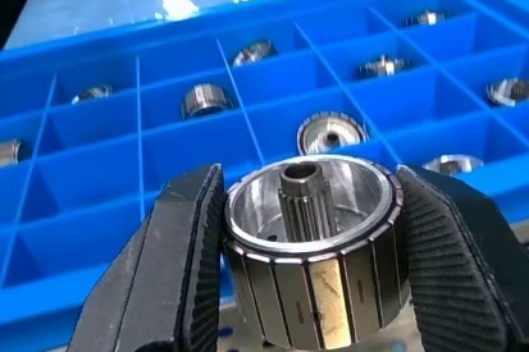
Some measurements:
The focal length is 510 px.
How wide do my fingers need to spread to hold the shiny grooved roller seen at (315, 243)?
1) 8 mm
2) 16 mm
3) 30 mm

3) 30 mm

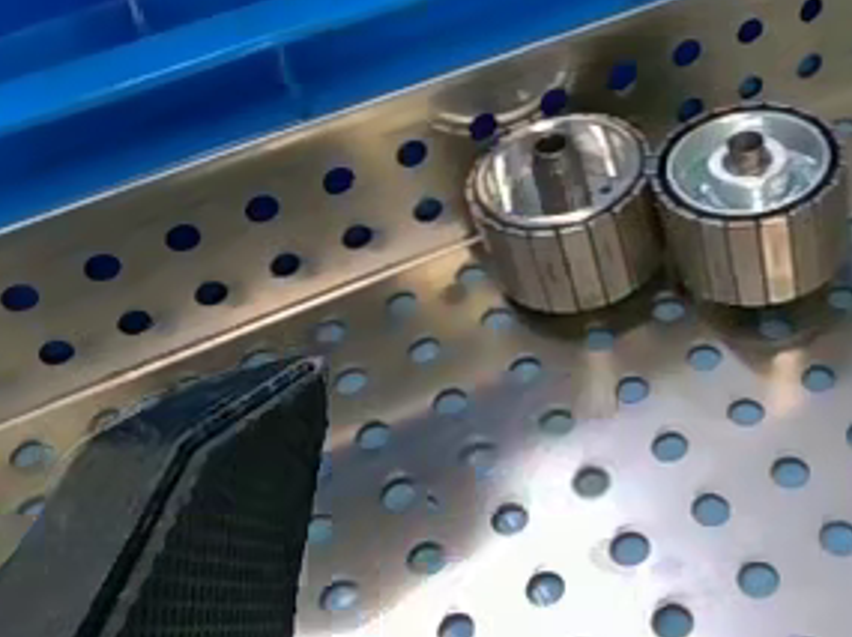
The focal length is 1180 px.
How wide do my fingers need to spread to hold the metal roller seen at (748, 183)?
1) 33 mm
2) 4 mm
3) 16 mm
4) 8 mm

1) 33 mm

